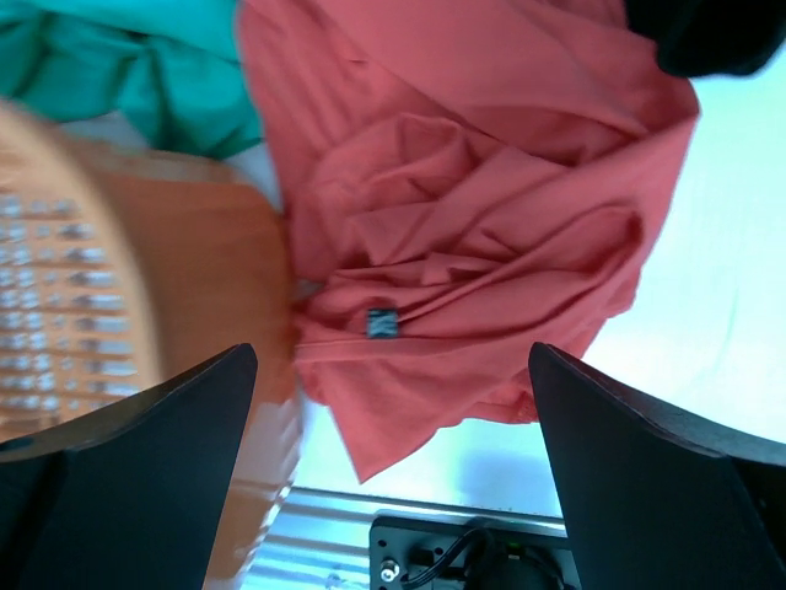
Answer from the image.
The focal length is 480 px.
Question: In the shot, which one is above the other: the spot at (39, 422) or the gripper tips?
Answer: the gripper tips

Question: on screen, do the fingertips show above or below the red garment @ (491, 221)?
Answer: below

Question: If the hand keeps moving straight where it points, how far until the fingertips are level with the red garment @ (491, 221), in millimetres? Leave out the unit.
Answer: 88

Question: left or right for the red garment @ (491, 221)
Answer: right

